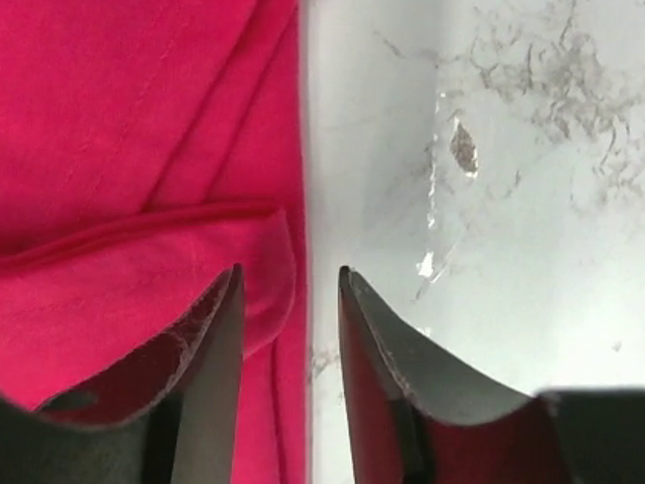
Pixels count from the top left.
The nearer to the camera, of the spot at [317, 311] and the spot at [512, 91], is the spot at [512, 91].
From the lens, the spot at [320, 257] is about 0.17 metres away.
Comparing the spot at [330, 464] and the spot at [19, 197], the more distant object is the spot at [330, 464].
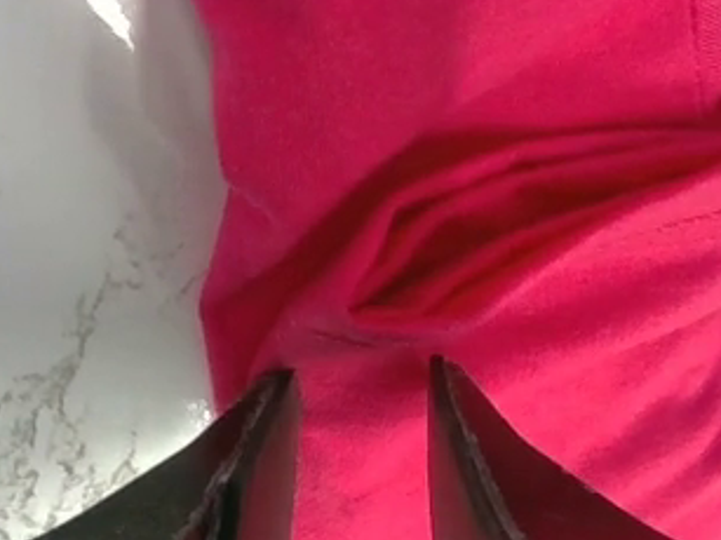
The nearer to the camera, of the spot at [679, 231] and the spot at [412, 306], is the spot at [412, 306].
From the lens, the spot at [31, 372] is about 0.13 metres away.
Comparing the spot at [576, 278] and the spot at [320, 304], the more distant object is the spot at [576, 278].
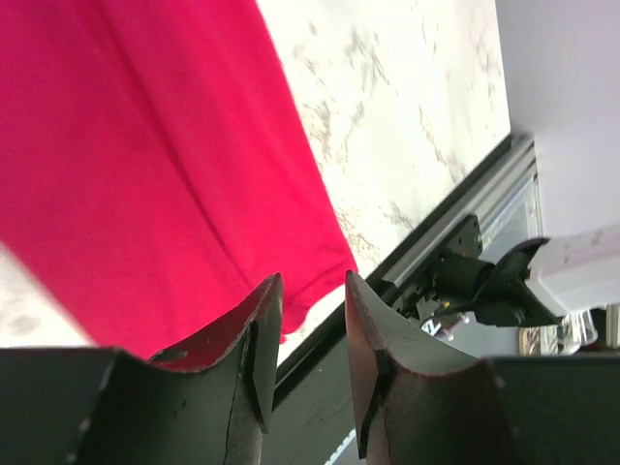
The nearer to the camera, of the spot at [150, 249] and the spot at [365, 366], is the spot at [365, 366].
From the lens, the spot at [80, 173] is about 0.23 metres away.
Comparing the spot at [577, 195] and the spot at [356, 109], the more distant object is the spot at [577, 195].
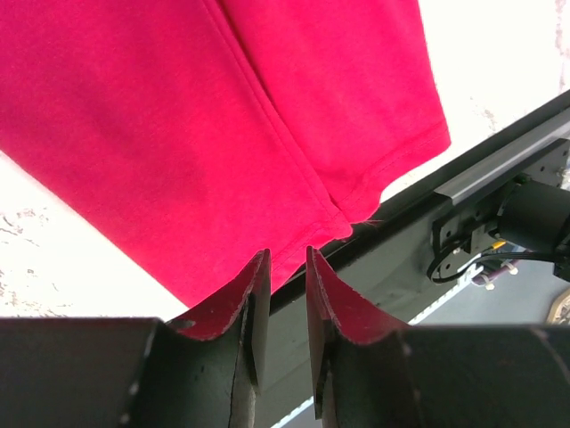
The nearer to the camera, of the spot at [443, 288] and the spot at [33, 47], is the spot at [33, 47].
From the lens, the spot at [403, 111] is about 0.23 metres away.
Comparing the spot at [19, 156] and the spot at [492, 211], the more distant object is the spot at [492, 211].
